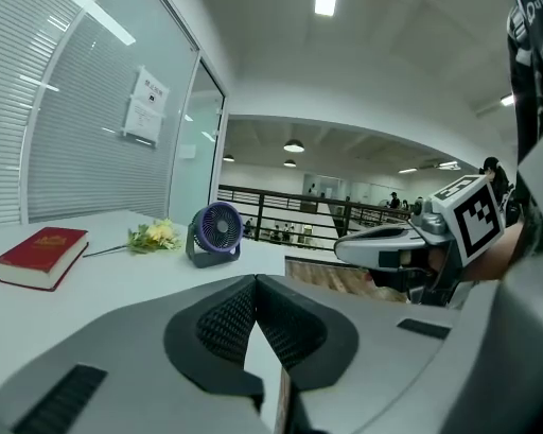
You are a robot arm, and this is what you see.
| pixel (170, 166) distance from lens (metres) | 1.21 |
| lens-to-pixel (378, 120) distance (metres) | 2.10 |
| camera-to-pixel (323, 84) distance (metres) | 2.07 |
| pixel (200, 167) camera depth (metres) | 1.88 |
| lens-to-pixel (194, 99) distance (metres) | 1.36 |
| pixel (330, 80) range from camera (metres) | 2.04 |
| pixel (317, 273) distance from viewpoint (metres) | 2.23 |
